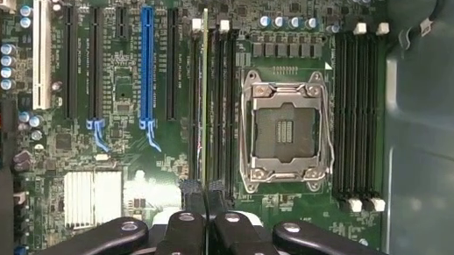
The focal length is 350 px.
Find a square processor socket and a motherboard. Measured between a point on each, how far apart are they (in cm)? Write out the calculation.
Square processor socket: pixel (285, 140), depth ≈ 29.0 cm
Motherboard: pixel (154, 73), depth ≈ 28.2 cm
Difference across the image ≈ 12.3 cm
Depth difference = 29.0 - 28.2 = 0.8 cm
Total distance = sqrt(difference across the image^2 + depth difference^2) = sqrt(12.3^2 + 0.8^2) = 12.3 cm
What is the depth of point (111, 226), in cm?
9.9
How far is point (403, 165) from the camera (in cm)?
28.1
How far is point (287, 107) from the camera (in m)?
0.29
